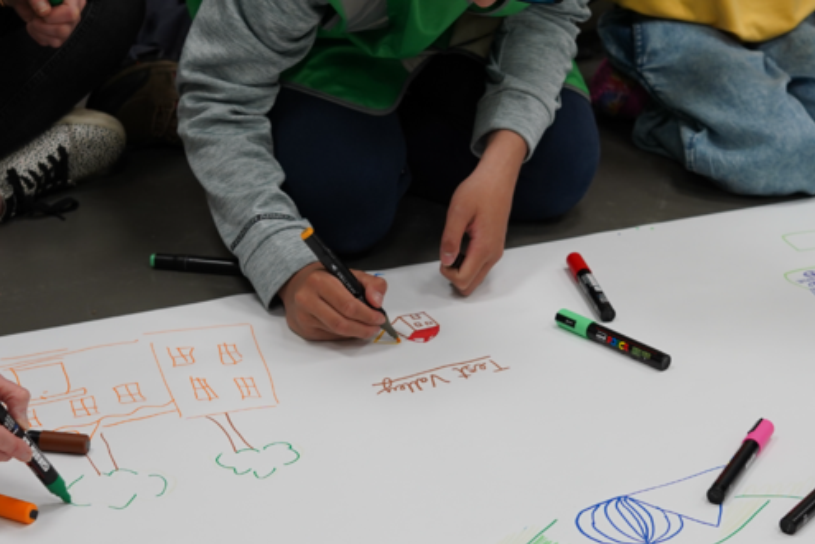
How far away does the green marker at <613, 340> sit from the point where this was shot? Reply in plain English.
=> The distance from the camera to the green marker at <613, 340> is 5 ft.
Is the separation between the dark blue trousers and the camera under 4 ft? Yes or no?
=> no
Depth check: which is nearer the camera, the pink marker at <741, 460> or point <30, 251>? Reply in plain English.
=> Looking at the pink marker at <741, 460> and point <30, 251>, the camera sits closer to the pink marker at <741, 460>.
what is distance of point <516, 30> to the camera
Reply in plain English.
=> In camera coordinates, point <516, 30> has a depth of 6 ft.
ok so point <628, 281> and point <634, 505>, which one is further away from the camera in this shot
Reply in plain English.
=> In this photo, of point <628, 281> and point <634, 505>, the more distant one is point <628, 281>.
